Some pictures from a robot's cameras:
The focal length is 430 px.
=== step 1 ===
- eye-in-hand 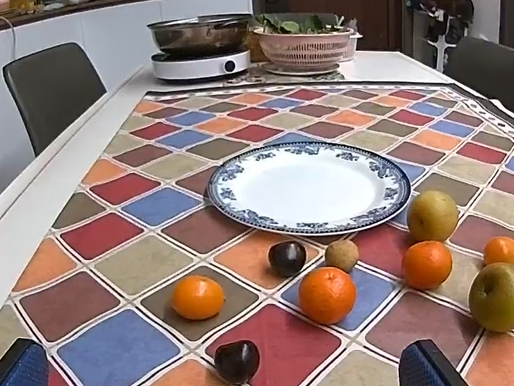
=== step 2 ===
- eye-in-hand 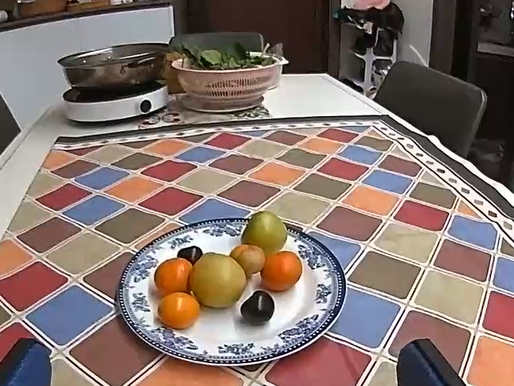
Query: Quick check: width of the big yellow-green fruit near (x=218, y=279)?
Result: approx. 50 millimetres
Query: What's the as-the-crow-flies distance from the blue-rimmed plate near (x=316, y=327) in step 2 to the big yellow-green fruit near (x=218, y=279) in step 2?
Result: approx. 94 millimetres
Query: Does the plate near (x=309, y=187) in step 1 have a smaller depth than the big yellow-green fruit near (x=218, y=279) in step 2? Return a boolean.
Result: false
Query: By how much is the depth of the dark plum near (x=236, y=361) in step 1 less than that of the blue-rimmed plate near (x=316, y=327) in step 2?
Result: 107 millimetres
